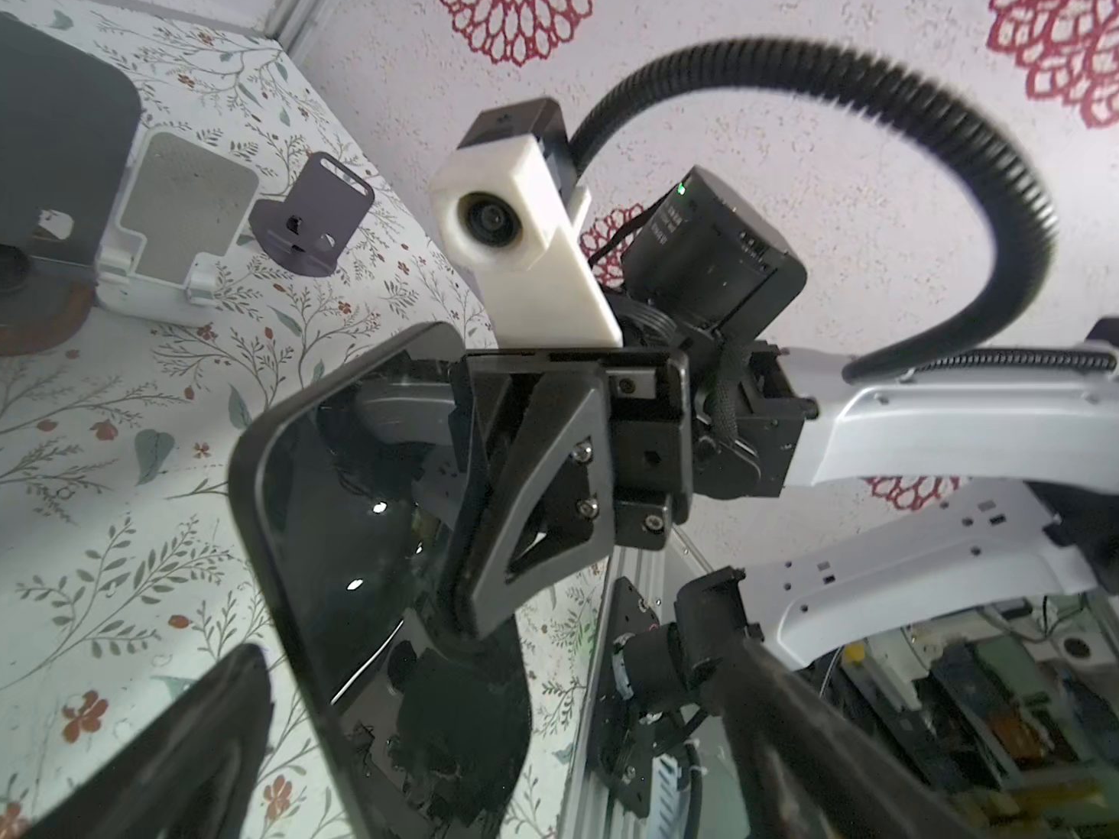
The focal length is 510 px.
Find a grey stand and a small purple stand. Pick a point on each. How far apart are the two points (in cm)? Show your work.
Grey stand: at (11, 160), depth ≈ 22.4 cm
Small purple stand: at (313, 215), depth ≈ 42.6 cm
Offset in the image plane ≈ 6.9 cm
Depth offset = 42.6 − 22.4 = 20.2 cm
Straight-line distance = √(offset in the image plane² + depth offset²) = √(6.9² + 20.2²) = 21.3 cm
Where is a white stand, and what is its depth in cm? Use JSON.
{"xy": [177, 233], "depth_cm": 32.1}
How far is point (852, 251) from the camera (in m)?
0.597
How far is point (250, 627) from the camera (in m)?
0.284
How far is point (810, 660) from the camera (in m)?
0.391
